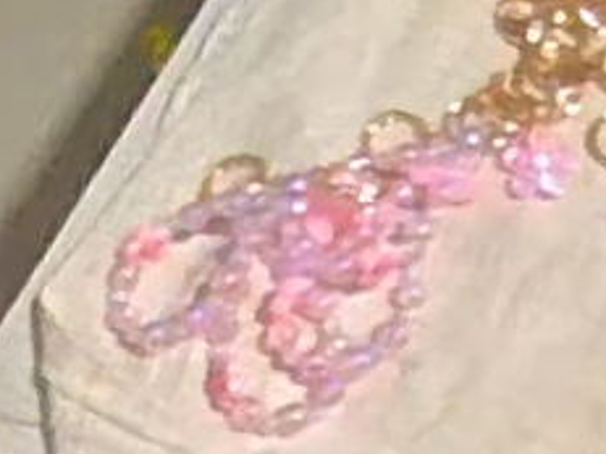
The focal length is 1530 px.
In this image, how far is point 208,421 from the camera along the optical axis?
47.0cm

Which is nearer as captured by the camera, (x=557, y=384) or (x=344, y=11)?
(x=557, y=384)

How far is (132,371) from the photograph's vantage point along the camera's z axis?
1.563 ft

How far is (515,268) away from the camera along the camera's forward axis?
1.582ft

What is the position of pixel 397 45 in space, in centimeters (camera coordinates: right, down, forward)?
(3.2, -6.2, 51.9)

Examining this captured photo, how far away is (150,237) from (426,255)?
88mm

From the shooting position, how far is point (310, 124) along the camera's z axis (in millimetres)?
508

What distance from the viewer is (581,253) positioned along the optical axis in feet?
1.585

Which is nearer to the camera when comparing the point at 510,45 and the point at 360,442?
the point at 360,442

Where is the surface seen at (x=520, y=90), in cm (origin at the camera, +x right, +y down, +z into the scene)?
(7.3, -4.6, 50.8)

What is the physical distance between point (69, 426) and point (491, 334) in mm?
131

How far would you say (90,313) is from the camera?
492 mm

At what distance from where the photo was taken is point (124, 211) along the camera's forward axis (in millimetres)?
499

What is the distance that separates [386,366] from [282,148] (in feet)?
0.273

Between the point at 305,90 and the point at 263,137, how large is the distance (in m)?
0.022

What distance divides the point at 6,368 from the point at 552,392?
6.66 inches

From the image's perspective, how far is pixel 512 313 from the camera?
0.478 meters

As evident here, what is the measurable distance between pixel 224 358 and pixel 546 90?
0.460 feet

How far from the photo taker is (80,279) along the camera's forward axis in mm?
495

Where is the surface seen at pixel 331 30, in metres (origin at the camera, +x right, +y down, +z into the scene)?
(0.010, -0.067, 0.522)
